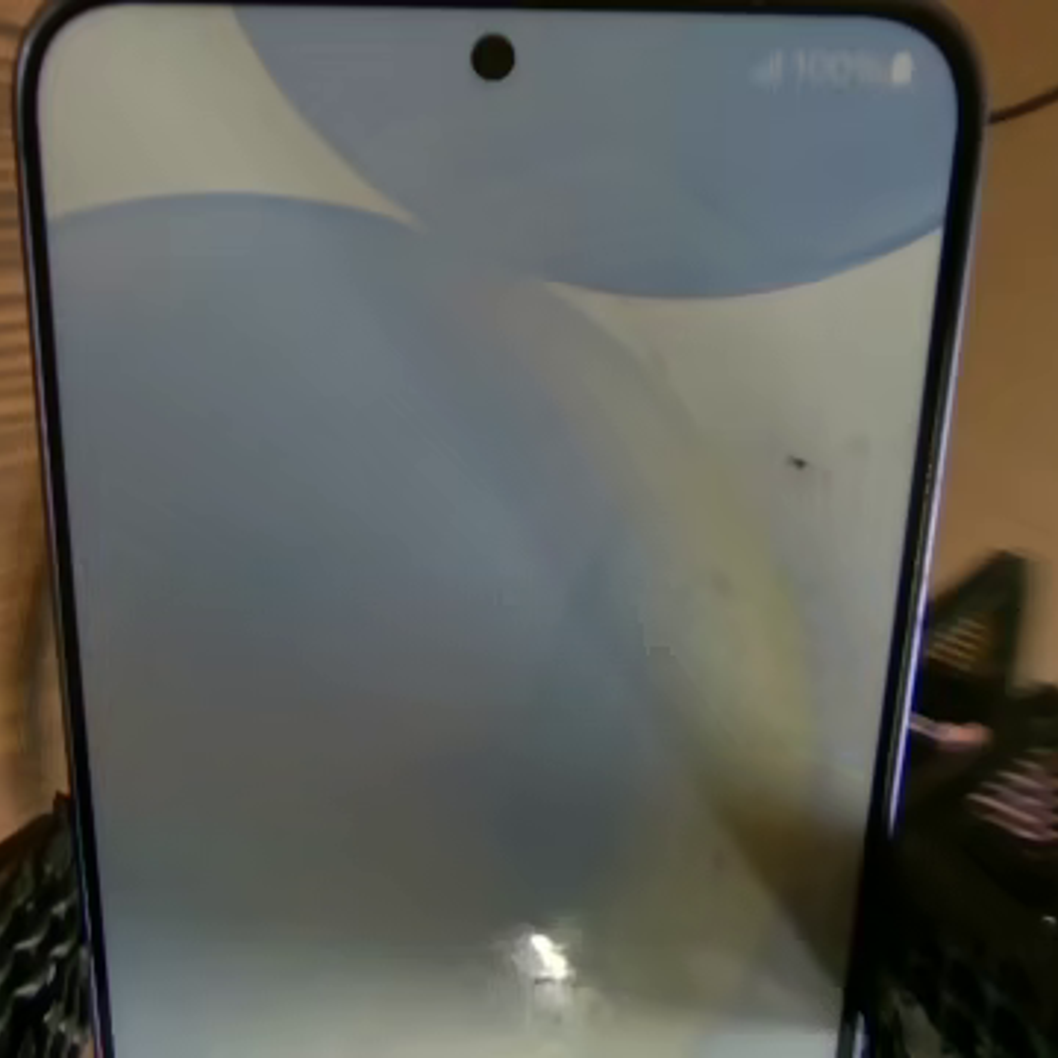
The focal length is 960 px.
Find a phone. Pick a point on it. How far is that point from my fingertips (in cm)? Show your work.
Where the fingertips would meet: pixel (481, 868), depth ≈ 9.5 cm
Phone: pixel (498, 268), depth ≈ 7.8 cm
Forward = object depth − fingertip depth = 7.8 − 9.5 = -1.7 cm
Right of the fingertips ≈ 0.2 cm
Down from the fingertips ≈ -5.5 cm
Straight-line distance = √(forward² + right² + down²) = √((-1.7)² + 0.2² + (-5.5)²) = 5.8 cm
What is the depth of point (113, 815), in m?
0.089
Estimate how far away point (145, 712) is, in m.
0.087
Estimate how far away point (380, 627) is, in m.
0.085
